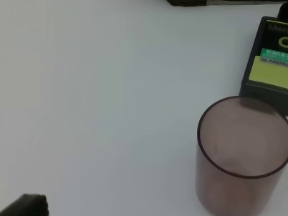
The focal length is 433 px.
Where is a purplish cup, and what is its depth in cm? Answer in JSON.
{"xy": [243, 165], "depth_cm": 39.0}
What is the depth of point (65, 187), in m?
0.394
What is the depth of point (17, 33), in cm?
50.4
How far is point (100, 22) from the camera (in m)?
0.517
